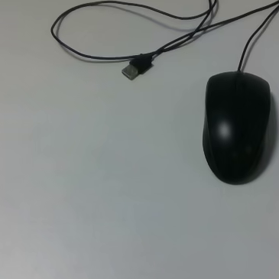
In the gripper's forward direction, the gap from the tips to the USB plug @ (136, 66) measures 0.35 m.
To grasp the USB plug @ (136, 66), the jaws have to slide left.
